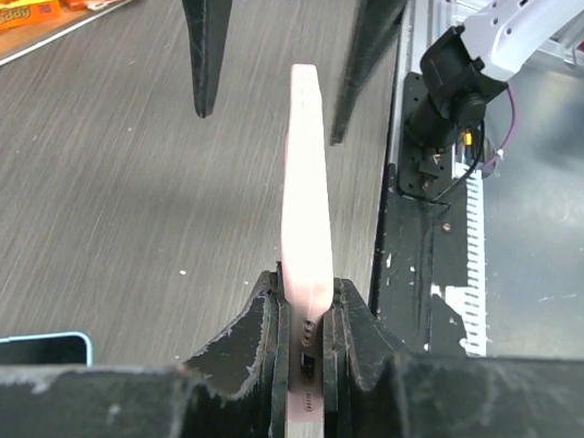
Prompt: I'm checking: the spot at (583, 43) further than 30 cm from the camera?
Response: Yes

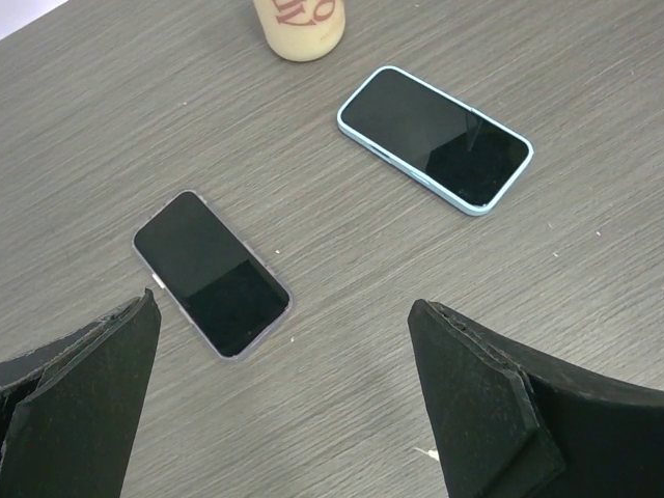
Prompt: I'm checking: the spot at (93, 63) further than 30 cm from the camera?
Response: Yes

